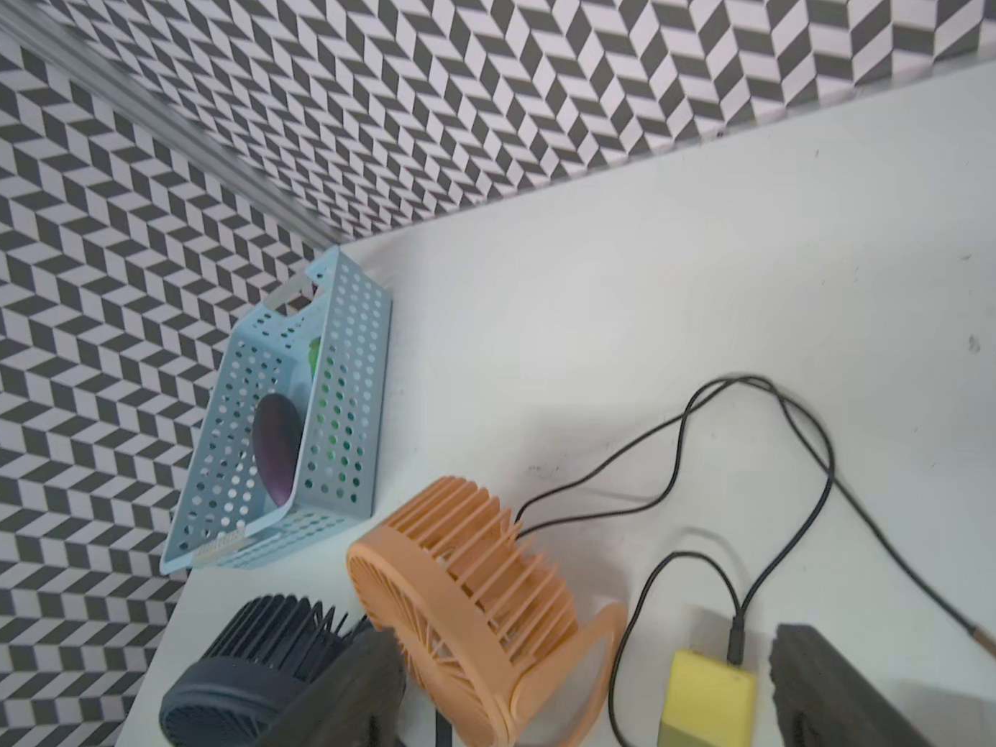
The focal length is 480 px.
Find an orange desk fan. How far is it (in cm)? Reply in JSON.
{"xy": [464, 606], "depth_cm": 21.9}
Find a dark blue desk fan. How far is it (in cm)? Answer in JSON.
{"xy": [247, 665], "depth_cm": 26.6}
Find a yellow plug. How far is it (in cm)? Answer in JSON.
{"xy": [707, 714], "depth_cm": 22.3}
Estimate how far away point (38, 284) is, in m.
0.498
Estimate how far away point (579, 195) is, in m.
0.469
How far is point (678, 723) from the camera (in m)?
0.227
